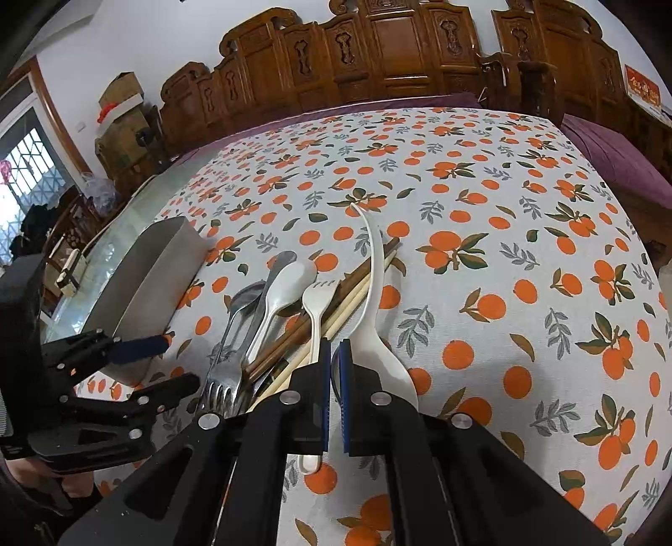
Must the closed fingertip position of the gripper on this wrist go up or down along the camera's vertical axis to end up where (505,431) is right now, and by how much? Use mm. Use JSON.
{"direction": "down", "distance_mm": 49}

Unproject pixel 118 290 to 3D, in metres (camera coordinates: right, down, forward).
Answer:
(-0.300, 0.010, 0.266)

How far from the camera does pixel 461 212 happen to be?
22.1 cm

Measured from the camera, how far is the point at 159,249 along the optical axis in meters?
0.328

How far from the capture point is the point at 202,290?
0.257 meters

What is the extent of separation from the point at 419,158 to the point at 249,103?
1340mm

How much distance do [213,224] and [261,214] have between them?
0.284 feet

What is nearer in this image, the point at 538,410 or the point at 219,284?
the point at 538,410

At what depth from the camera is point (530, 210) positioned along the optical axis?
0.198 m

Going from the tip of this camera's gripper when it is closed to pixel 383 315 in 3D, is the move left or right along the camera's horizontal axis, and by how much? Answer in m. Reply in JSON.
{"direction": "right", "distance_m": 0.033}

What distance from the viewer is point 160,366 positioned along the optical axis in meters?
0.209

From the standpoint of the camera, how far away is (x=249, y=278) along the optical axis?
0.804ft

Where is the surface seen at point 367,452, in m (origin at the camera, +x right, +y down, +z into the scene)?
(0.010, 0.052, 0.066)

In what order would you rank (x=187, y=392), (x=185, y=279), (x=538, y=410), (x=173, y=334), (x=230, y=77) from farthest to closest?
(x=230, y=77), (x=185, y=279), (x=173, y=334), (x=187, y=392), (x=538, y=410)

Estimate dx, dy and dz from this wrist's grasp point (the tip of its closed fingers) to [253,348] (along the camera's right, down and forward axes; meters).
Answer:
(-0.060, 0.011, 0.049)

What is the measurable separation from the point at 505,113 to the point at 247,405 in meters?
0.641

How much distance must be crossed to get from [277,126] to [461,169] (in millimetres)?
1051

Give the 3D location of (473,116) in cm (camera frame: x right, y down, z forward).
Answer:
(27.1, -32.6, 37.2)

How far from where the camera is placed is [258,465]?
0.051m

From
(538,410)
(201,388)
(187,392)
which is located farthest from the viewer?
(201,388)

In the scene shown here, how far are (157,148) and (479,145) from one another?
2110mm

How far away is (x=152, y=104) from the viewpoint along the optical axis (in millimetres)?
1327

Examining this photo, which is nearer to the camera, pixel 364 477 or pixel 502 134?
pixel 364 477

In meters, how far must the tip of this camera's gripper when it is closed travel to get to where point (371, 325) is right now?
0.035

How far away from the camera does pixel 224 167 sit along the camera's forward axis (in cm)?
51.5

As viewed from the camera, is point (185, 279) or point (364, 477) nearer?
point (364, 477)

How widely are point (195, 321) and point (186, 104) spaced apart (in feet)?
6.128
